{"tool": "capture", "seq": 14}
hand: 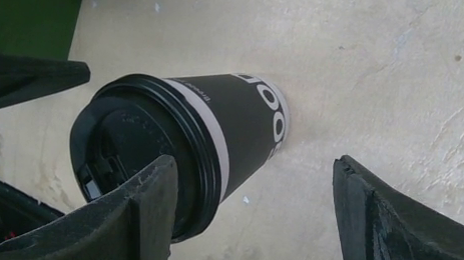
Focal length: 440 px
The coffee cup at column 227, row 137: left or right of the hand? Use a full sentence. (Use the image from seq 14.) The side of the gripper that the coffee cup at column 227, row 137 is on is the left.
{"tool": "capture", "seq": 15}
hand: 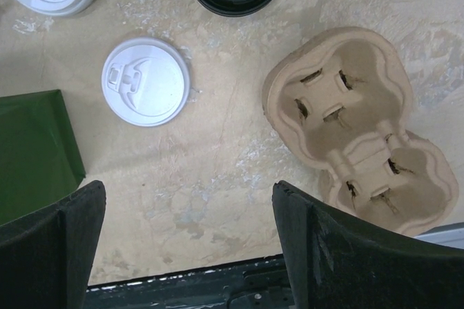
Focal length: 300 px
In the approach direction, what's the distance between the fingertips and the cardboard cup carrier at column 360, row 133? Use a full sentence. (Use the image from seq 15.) Depth-wise, along the approach, the cardboard cup carrier at column 360, row 133 lies in front of the fingers by 0.095 m.
